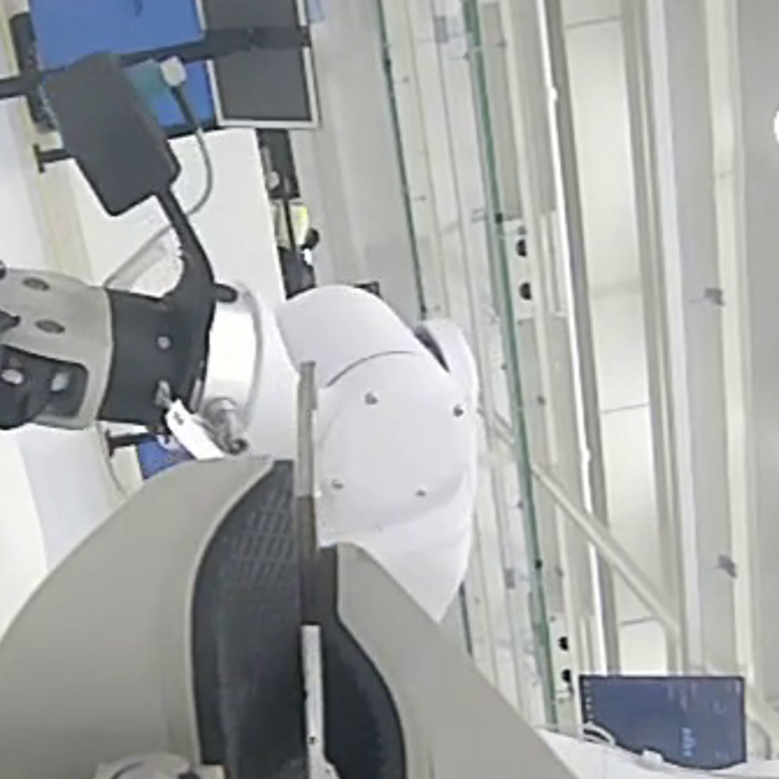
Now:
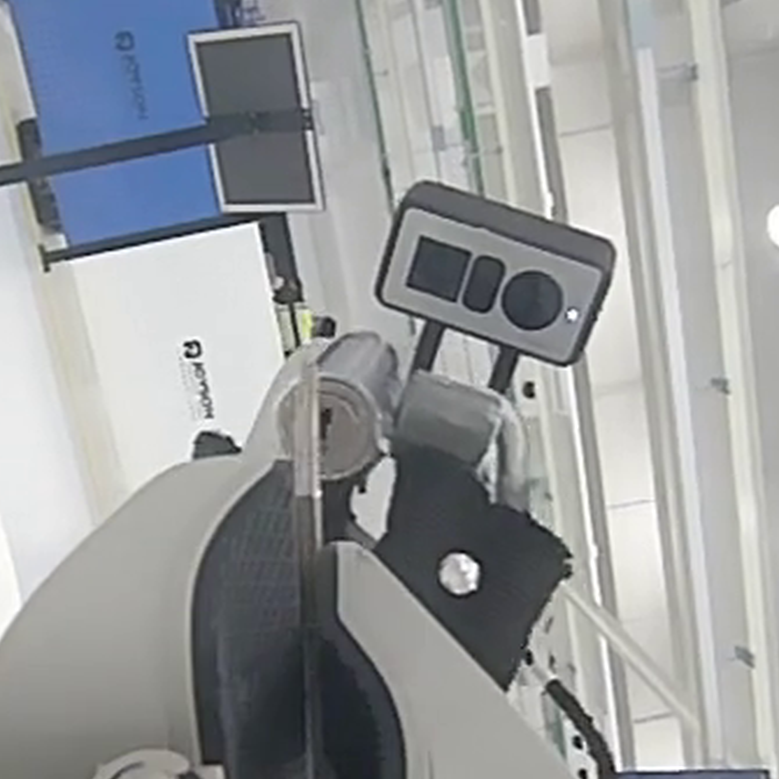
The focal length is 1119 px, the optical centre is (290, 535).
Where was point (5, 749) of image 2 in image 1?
on the gripper
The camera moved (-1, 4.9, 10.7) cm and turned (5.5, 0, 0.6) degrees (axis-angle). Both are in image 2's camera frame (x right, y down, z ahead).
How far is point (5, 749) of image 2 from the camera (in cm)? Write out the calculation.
Same point in image 1: it moves with the camera, so can't triangulate
Depth by eye: about 10.8 cm
